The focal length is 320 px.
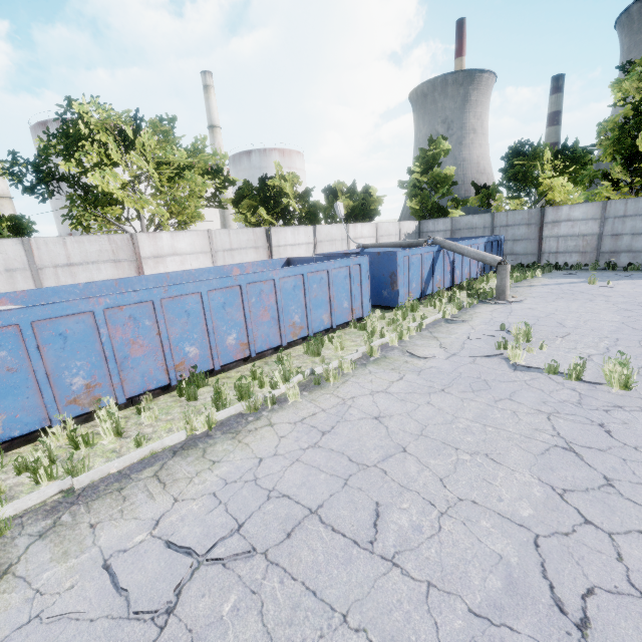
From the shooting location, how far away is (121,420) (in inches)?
221

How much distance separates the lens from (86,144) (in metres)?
14.0

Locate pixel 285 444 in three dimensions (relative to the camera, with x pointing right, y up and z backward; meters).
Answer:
(-0.54, -1.88, -4.87)

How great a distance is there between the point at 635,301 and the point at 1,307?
59.7 ft

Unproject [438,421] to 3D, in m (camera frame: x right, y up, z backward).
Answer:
(1.89, -1.61, -5.14)

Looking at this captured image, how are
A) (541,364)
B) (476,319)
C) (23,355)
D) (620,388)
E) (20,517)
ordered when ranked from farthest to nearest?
(476,319)
(541,364)
(620,388)
(23,355)
(20,517)

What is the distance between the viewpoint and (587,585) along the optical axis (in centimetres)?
269

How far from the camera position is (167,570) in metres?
3.07

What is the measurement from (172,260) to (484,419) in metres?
12.6

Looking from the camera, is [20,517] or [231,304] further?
[231,304]

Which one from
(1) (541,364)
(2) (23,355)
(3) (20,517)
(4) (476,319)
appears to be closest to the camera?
(3) (20,517)

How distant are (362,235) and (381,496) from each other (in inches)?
760

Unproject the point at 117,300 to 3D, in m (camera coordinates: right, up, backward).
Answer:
(-3.75, 0.38, -5.93)

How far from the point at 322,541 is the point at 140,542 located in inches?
76.8

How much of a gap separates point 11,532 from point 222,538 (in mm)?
2553

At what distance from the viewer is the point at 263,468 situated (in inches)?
173

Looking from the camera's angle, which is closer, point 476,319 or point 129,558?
point 129,558

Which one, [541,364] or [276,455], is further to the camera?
[541,364]

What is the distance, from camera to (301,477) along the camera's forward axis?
4.17 meters

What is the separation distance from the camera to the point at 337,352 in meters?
8.59

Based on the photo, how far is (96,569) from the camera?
3.09m

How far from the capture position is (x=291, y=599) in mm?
2766

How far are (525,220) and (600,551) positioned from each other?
886 inches
